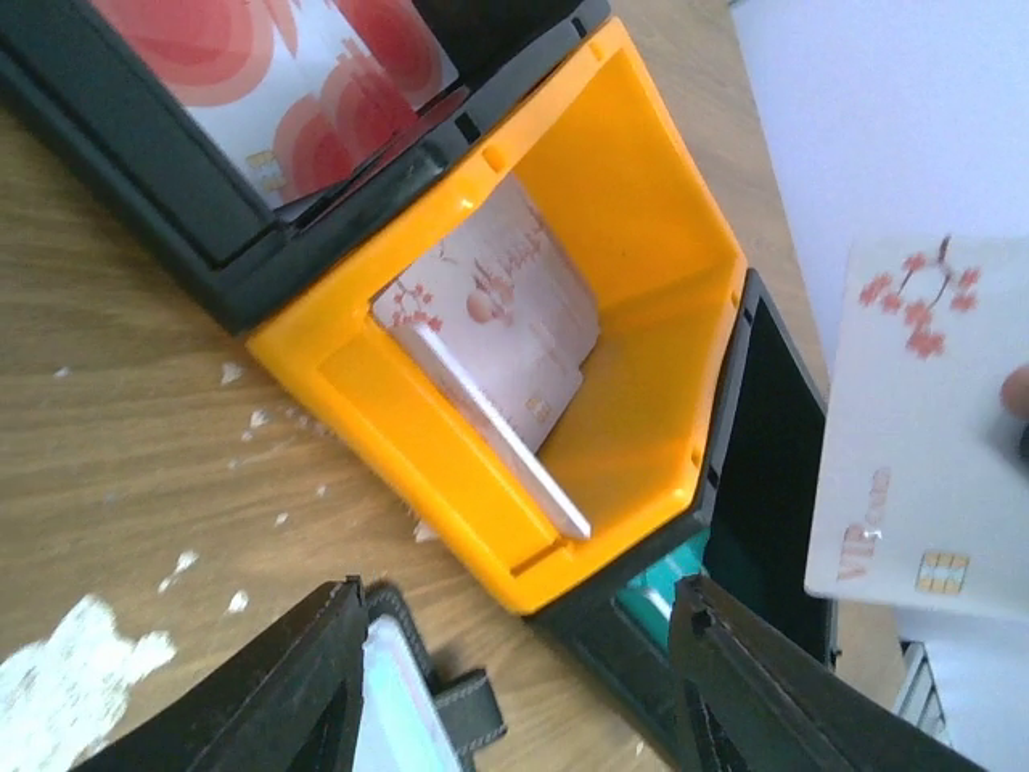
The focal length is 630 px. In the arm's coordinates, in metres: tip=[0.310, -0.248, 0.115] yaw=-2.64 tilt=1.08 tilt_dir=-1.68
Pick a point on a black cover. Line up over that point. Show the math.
Black cover: pixel (73, 76)
Going straight down, the gripper lands at: (224, 626)
Gap right in the image ≈ -0.066 m
Gap up in the image ≈ 0.111 m
Image right, in the arm's axes = (cos(yaw), sin(yaw)) = (cos(-2.64), sin(-2.64)) = (-0.877, -0.481)
Image up, in the arm's axes = (-sin(yaw), cos(yaw)) = (0.481, -0.877)
Move = gap right × image right + gap up × image up = -0.066 × (-0.877, -0.481) + 0.111 × (0.481, -0.877) = (0.111, -0.066) m
Target = tip + move = (0.310, -0.248) + (0.111, -0.066) = (0.421, -0.314) m
Distance to move = √(0.111² + (-0.066)²) = 0.129 m
Lined up before moving (within 0.02 m)? 0.129 ≥ 0.02, so no
